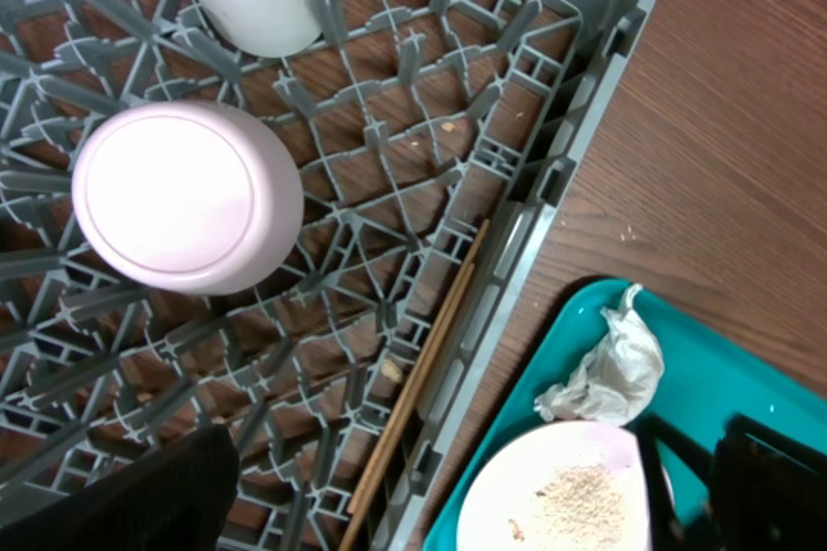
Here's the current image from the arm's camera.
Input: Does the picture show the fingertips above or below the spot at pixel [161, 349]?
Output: below
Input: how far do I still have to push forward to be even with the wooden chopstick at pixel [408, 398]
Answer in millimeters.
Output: 226 mm
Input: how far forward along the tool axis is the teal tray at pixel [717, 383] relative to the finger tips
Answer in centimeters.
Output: 28.2 cm
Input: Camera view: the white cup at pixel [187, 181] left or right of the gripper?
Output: left
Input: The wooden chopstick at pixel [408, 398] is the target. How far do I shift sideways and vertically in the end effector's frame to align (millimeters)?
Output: left: 51 mm / down: 175 mm
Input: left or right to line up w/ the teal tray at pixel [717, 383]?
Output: right
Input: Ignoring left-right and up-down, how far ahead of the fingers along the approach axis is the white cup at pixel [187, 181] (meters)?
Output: 0.183 m
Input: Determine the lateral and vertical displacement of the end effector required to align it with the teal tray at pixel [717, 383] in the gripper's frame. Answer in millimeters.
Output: right: 213 mm / down: 205 mm
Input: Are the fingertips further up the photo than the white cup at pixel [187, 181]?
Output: no
